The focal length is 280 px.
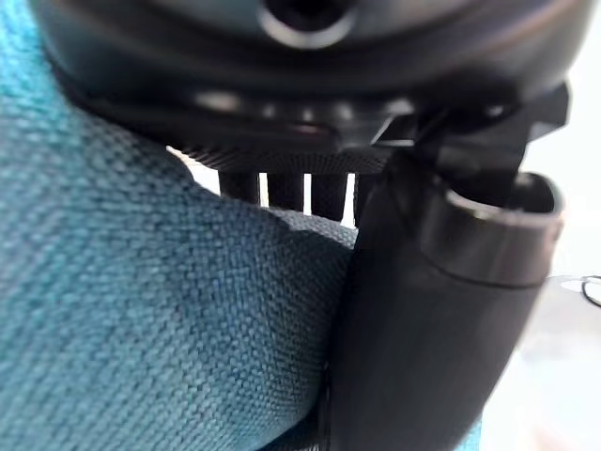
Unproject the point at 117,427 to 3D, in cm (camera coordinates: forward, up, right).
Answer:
(4.6, -3.1, -3.2)

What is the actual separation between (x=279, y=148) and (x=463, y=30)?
35 millimetres

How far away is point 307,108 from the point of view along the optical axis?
0.05 meters

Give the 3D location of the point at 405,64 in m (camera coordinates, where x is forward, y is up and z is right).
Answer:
(0.041, 0.026, 0.014)

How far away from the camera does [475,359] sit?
0.177ft

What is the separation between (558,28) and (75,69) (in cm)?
7.0

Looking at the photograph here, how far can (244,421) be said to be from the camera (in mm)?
61

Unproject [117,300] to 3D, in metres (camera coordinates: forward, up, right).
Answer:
(0.046, -0.010, -0.032)

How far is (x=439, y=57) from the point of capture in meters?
0.04

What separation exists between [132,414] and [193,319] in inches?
0.69

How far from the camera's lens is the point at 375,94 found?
45mm

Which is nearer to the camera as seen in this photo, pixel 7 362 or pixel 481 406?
pixel 7 362

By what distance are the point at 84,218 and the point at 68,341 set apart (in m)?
0.02

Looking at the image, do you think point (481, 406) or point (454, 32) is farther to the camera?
point (481, 406)

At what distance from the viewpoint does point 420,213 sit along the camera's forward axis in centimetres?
4.9

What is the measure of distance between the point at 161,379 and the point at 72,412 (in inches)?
0.49

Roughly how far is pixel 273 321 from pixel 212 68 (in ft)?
0.16

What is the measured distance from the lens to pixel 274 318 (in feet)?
0.20

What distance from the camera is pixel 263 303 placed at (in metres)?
0.06

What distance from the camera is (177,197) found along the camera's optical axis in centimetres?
5.2
